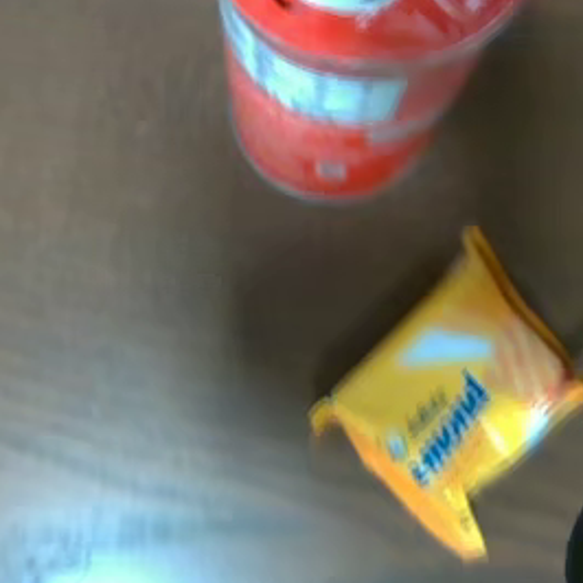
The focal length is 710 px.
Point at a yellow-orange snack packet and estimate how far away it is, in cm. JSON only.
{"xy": [454, 397], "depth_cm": 19.7}
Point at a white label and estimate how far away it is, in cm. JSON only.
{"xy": [336, 97], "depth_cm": 15.6}
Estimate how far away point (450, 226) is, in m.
0.232
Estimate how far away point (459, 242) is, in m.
0.231
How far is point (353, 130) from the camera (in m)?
0.171
